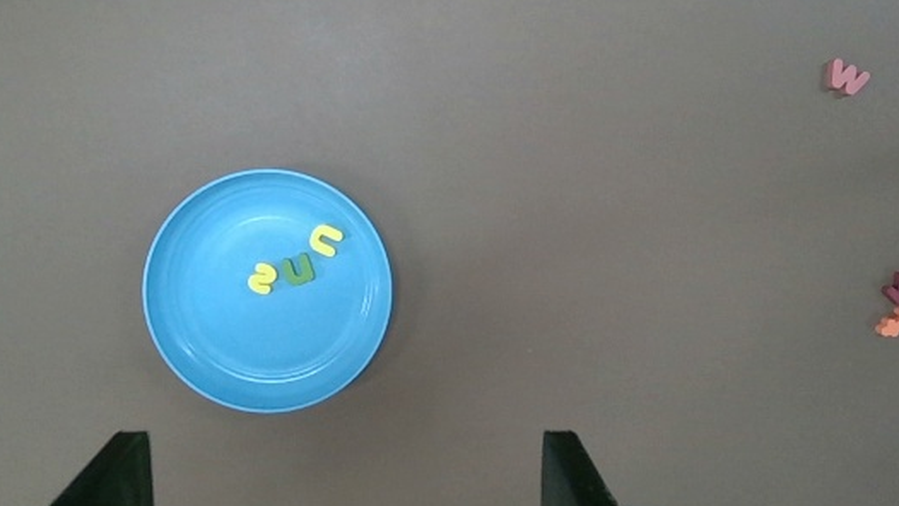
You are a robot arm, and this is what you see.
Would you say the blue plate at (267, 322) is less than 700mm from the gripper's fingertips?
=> yes
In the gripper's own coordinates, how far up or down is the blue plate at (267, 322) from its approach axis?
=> 78mm down
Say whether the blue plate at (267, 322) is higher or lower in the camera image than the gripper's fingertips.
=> higher
